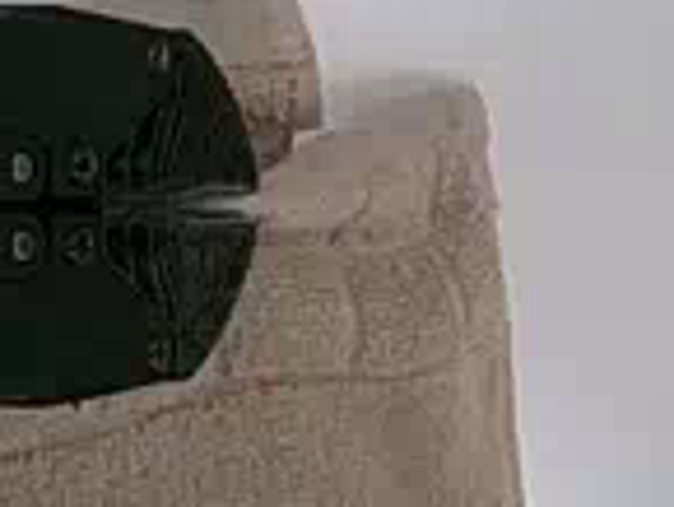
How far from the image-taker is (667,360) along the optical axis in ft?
1.12

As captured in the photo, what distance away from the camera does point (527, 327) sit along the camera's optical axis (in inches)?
11.78

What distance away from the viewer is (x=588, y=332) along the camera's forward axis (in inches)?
12.41

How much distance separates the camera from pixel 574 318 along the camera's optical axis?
31.1 centimetres

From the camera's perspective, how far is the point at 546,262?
0.30 meters

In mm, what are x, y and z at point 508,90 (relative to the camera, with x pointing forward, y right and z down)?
(287, 49, -47)

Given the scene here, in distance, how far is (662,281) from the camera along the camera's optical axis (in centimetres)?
33.4

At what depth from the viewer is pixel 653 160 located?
0.33 m

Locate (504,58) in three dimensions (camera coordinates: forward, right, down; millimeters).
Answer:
(285, 48, -56)

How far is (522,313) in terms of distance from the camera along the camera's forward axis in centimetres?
29.8

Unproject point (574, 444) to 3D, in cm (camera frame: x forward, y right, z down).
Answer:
(31.6, 7.5, 6.1)

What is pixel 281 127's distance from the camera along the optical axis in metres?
0.24
